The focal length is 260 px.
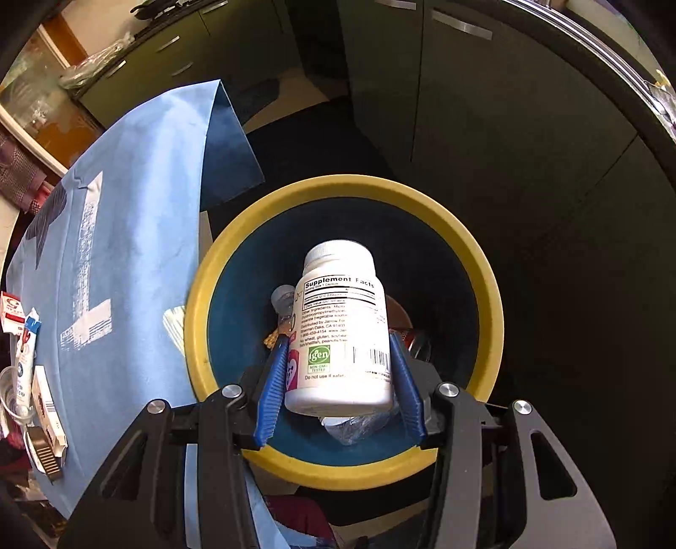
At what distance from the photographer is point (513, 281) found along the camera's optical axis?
0.475m

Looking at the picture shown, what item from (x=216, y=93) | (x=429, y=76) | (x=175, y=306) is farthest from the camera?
(x=429, y=76)

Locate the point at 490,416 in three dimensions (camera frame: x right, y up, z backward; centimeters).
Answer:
(5.0, -4.5, -6.4)

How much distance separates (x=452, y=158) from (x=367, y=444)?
0.563 meters

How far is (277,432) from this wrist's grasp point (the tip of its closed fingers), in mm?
107

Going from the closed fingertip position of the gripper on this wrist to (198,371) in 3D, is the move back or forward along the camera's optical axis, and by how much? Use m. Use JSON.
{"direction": "forward", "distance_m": 0.032}

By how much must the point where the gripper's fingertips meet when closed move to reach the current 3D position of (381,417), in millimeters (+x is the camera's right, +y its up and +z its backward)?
(34, -70, -48)

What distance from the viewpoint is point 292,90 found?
125.2 centimetres

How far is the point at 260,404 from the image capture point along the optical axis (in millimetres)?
73

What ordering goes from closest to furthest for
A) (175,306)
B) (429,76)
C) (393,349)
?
1. (393,349)
2. (175,306)
3. (429,76)

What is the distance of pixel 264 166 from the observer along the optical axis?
1.060 metres

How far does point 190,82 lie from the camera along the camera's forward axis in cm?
106.3

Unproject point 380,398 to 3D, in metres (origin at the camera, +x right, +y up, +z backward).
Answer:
(0.017, -0.046, -0.091)

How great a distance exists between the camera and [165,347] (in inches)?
5.73

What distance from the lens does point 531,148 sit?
268 mm

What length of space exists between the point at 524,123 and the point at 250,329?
1.492ft

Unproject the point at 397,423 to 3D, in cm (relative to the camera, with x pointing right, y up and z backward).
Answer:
(5.0, -11.7, -18.2)

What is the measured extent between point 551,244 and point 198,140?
1.747 ft

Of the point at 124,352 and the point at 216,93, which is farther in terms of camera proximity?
the point at 216,93

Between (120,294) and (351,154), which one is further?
(351,154)

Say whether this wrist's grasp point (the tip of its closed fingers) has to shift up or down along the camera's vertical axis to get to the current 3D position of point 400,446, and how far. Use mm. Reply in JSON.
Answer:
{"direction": "down", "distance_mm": 81}

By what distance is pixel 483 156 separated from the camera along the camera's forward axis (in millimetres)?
391

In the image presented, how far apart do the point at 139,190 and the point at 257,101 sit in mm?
1513

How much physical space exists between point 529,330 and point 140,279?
0.681 metres

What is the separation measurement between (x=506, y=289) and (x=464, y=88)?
44.3 centimetres

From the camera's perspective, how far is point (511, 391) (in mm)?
622

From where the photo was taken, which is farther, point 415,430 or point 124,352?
point 124,352
